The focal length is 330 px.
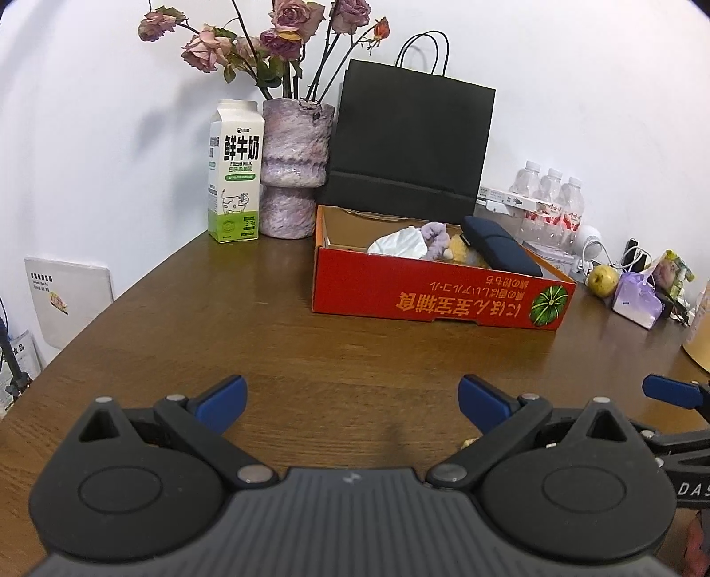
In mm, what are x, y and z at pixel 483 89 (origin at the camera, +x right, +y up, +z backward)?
(217, 345, -443)

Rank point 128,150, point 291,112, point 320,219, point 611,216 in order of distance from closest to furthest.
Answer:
point 320,219 → point 291,112 → point 128,150 → point 611,216

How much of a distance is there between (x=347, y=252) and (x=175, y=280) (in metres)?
0.219

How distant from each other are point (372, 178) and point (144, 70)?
58.4cm

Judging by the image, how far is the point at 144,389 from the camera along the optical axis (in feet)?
0.663

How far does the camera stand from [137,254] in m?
0.683

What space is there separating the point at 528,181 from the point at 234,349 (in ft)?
2.072

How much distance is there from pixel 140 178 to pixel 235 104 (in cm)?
34.0

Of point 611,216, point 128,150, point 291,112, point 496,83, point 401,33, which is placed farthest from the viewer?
point 611,216

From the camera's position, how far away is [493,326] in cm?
37.0

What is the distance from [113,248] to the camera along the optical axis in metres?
0.672

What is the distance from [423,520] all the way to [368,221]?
1.663ft

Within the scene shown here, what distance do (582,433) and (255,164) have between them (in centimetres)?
52.8

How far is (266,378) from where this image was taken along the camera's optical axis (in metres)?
0.241

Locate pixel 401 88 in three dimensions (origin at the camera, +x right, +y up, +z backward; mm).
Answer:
(79, 337, -460)

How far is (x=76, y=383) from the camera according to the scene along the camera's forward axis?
0.603 feet

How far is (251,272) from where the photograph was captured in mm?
416

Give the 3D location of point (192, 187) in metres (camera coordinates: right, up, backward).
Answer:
(-0.342, 0.233, -0.622)

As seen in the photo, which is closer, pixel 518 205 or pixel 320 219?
pixel 320 219

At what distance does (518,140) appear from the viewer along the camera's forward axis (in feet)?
1.917

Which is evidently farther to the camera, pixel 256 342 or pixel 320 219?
pixel 320 219

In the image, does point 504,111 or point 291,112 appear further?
point 504,111

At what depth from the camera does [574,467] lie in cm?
5.2
